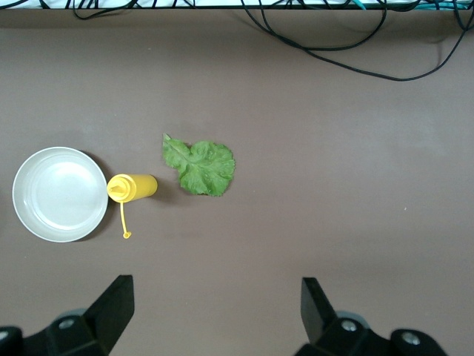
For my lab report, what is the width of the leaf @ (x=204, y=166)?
My estimate is 14 cm.
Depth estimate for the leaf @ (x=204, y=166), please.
Roughly 60 cm.
